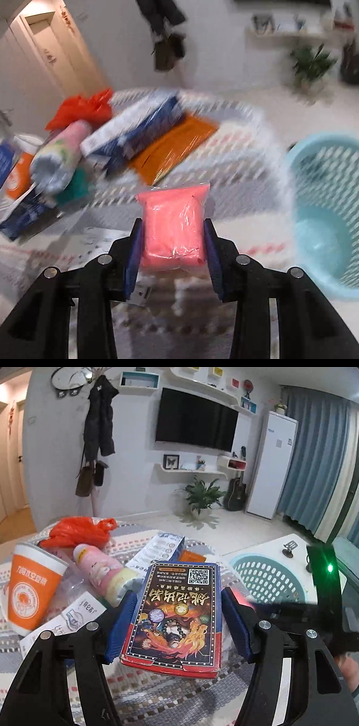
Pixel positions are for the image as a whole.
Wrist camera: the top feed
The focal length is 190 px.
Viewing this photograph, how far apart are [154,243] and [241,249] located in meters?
0.065

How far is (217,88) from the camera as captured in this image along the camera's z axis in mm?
1634

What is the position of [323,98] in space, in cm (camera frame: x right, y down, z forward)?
(136.1, -75.8, 121.9)

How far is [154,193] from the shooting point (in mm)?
134

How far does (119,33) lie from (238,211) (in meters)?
1.773

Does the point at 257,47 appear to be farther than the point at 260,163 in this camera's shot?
Yes

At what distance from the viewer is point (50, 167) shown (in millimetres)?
158

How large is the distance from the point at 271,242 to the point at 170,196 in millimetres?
84

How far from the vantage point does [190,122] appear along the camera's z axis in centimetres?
22.3

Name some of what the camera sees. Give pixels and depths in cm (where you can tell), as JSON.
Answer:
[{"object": "orange sheet", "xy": [175, 144], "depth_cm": 20.4}, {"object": "white table", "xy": [271, 229], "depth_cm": 12.8}, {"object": "pale blue basket", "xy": [356, 213]}]

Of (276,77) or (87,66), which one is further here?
(87,66)

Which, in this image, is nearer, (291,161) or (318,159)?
(291,161)

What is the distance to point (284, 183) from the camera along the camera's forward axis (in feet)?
0.533

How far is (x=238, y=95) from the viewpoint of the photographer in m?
1.590

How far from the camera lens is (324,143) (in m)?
0.245

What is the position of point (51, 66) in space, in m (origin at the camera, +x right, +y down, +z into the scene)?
(-1.674, -1.496, 1.661)

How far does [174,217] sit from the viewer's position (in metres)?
0.116

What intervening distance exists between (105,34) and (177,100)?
66.08 inches
